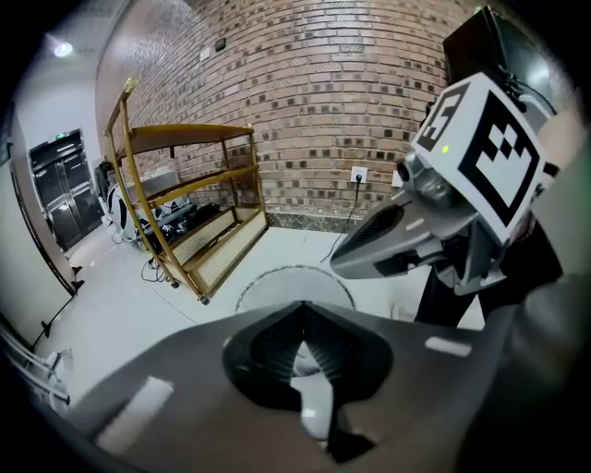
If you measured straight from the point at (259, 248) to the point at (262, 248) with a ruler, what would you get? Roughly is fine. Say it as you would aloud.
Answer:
two centimetres
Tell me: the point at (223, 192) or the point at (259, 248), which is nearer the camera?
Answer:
the point at (259, 248)
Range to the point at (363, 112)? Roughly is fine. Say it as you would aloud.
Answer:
fifty-three centimetres
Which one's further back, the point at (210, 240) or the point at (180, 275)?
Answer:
the point at (210, 240)
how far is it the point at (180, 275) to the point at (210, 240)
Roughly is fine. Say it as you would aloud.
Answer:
thirty-five centimetres
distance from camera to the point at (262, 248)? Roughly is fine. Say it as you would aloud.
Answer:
eighty-two centimetres
